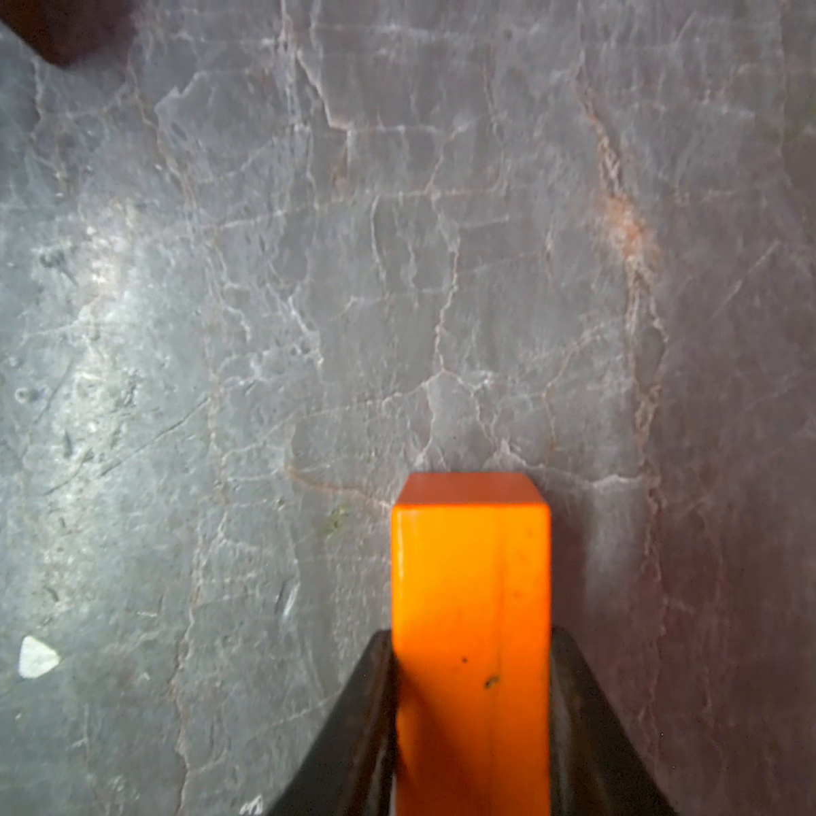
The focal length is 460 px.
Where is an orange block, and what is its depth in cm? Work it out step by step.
Pixel: (470, 522)
Edge pixels: (393, 645), (549, 644)
Size in pixels = √((549 − 393)² + (645 − 644)²) = 156 px
Physical size ≈ 2.9 cm
Distance from the camera = focal length × physical size / size in pixels = 460 × 2.9 / 156 = 8.6 cm
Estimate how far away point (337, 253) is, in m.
0.109
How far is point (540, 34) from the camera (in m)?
0.114
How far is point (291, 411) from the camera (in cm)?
10.9
